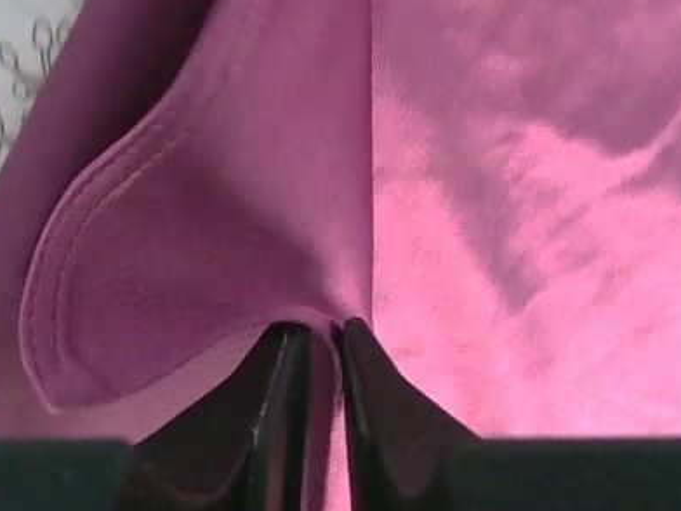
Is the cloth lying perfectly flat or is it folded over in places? Folded over in places
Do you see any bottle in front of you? No, there's no bottle.
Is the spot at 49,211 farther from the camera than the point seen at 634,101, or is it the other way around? The point seen at 634,101
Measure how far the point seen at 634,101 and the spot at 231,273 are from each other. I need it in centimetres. Approximately 11.3 cm
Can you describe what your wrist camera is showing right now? Pink fabric with stitched edges fills nearly all of the view, with light and shadow falling across it. My dark gripper fingers are at the bottom, right at the cloth. A bit of a white surface with a grey looping pattern shows in the top left corner.
